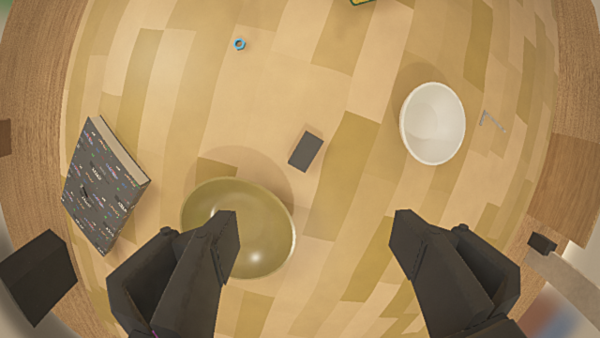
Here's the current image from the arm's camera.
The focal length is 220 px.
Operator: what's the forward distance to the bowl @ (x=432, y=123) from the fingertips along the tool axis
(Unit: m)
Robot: around 0.170 m
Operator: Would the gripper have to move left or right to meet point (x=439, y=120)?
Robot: right
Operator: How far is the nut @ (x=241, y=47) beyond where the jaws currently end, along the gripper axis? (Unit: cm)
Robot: around 16.4 cm
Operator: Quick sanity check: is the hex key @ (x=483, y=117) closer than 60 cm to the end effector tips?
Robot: yes
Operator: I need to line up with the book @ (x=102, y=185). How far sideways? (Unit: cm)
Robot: left 29.8 cm
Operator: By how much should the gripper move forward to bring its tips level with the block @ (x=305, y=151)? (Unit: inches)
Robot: around 6.2 in
